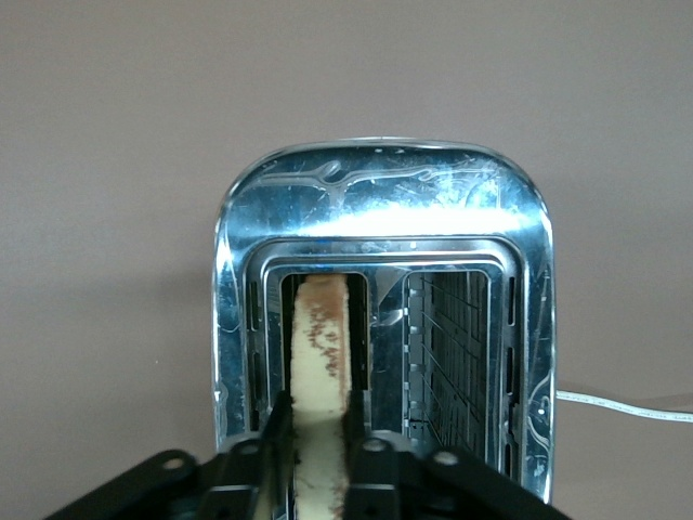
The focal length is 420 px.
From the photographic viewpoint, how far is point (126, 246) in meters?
0.351

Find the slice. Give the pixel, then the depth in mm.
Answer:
[318,348], 157 mm

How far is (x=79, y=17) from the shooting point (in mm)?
336

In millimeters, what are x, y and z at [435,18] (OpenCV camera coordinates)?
(71, -200, 342)

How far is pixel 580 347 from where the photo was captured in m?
0.366

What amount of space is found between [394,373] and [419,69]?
0.265m

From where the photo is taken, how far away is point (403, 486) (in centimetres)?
10.4

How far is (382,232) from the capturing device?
0.175 meters

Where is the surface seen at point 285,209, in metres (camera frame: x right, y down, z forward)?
(-0.027, -0.022, 0.175)

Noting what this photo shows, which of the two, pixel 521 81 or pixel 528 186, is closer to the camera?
pixel 528 186

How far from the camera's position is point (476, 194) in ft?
0.573

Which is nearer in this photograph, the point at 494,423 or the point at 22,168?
the point at 494,423

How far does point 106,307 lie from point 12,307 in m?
0.079

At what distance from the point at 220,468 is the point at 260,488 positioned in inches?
0.56

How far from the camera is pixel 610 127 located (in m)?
0.352

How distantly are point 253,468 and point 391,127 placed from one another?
29.7 cm

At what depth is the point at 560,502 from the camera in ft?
1.234

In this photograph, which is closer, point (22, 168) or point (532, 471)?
point (532, 471)
